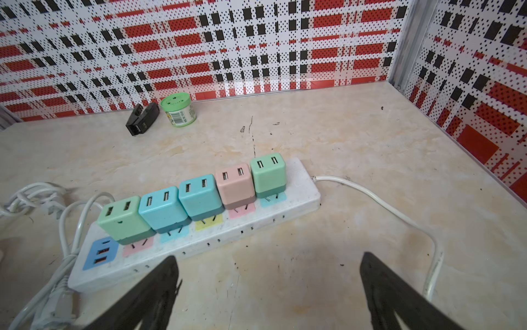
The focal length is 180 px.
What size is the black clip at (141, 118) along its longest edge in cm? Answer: 9.7 cm
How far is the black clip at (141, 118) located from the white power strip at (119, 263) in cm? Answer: 34.0 cm
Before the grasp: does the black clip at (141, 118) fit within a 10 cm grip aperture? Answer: yep
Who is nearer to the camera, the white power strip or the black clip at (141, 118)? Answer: the white power strip
